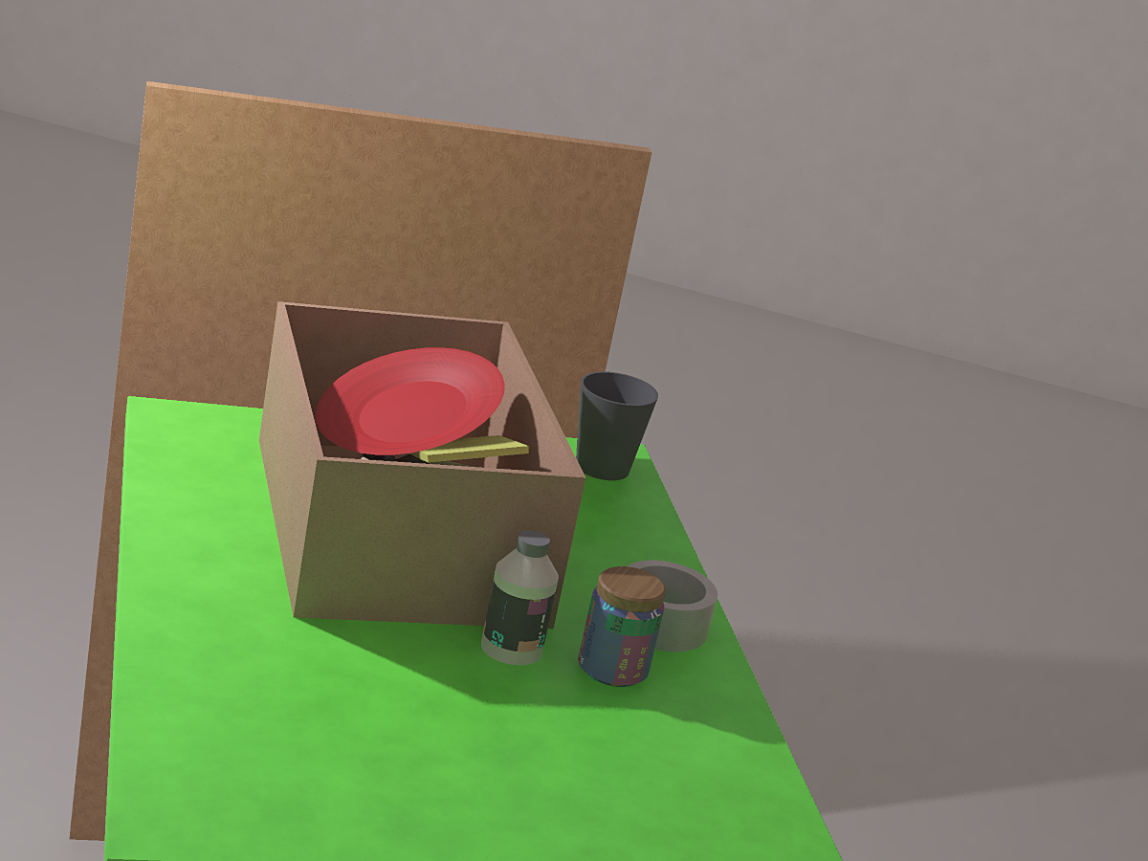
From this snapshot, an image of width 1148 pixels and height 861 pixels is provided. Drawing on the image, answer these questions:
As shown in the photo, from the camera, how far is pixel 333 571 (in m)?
1.871

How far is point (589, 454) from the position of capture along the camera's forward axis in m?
2.281

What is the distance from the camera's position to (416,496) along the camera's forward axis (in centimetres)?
185.5

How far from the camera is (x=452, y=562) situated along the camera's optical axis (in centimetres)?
189.7

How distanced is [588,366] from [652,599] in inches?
33.35

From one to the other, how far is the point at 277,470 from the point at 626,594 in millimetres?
430

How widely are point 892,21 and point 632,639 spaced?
356.4cm

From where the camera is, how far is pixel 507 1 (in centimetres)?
531.1

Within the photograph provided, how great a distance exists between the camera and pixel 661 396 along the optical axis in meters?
4.755

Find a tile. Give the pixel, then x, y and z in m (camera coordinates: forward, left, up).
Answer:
[473,449], at (1.972, 0.101, -0.019)

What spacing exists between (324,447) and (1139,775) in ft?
6.474

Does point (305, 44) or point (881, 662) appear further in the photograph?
point (305, 44)

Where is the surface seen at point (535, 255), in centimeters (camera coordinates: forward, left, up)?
(257.0, 5.1, 22.8)

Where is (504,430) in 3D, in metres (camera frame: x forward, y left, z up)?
(2.171, 0.077, 0.001)

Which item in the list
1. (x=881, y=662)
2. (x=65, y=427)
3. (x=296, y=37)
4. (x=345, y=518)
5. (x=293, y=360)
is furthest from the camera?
(x=296, y=37)

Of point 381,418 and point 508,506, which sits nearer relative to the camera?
point 508,506

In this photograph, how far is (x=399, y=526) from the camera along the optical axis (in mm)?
1866

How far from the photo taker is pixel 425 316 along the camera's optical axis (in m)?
2.187

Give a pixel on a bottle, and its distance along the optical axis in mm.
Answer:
[520, 602], 1853 mm
